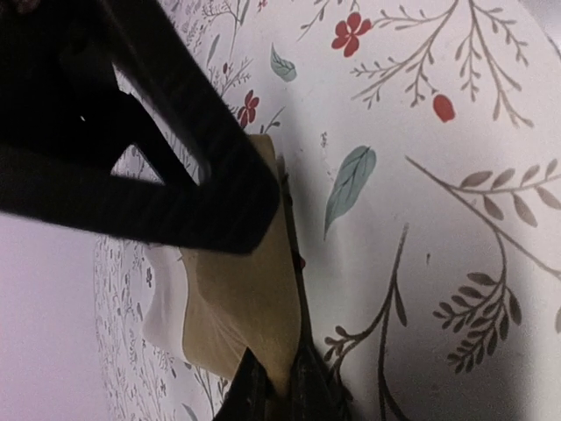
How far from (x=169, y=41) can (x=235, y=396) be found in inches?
3.17

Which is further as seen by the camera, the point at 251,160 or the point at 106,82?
the point at 106,82

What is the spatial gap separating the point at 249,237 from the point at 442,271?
0.157 feet

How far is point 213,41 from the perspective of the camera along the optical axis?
188 mm

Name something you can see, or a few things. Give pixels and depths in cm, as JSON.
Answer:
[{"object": "tan underwear", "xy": [237, 307], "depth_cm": 8.2}]

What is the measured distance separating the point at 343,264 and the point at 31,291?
646 mm

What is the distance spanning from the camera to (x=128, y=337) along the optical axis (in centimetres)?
28.5

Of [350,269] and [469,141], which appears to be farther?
[350,269]

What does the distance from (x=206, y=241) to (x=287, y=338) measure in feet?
0.150

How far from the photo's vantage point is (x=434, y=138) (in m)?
0.070

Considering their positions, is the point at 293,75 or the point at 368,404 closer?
the point at 368,404

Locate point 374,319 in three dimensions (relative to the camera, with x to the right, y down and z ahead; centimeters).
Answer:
(2.7, 3.2, 7.8)

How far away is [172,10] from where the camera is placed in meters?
0.318

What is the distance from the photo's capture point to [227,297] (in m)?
0.082

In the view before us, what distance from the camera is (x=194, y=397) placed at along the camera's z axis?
6.17 inches

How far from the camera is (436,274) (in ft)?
0.218

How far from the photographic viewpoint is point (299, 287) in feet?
0.333

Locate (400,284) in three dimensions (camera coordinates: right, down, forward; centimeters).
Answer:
(3.3, 2.1, 7.4)
